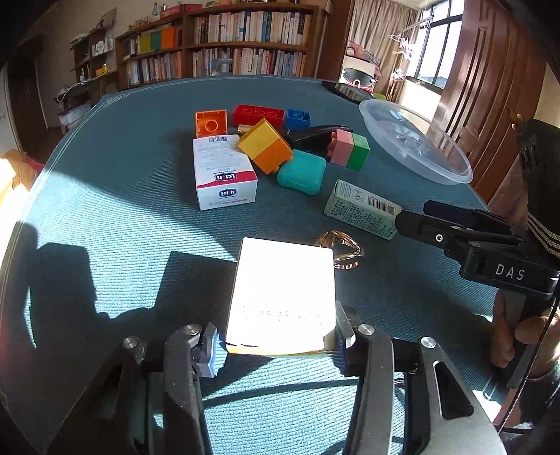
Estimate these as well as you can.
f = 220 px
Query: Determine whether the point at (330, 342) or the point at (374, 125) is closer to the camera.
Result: the point at (330, 342)
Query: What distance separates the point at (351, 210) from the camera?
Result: approx. 16.3 centimetres
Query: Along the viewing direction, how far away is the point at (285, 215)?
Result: approx. 17.0 centimetres
